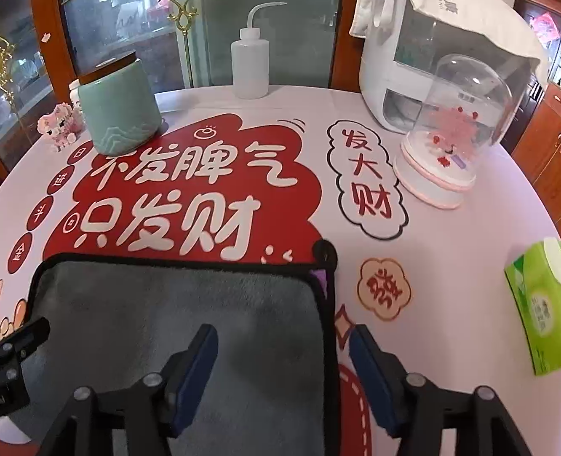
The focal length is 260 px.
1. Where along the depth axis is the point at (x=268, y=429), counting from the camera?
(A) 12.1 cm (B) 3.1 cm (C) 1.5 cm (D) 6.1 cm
A
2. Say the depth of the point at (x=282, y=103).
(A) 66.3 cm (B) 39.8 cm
B
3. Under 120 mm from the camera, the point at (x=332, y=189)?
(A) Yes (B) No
B
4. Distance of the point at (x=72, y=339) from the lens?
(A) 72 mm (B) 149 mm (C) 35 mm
B
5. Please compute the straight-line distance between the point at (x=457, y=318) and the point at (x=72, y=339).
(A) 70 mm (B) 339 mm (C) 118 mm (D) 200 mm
B
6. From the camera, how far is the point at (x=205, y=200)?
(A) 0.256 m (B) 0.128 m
A
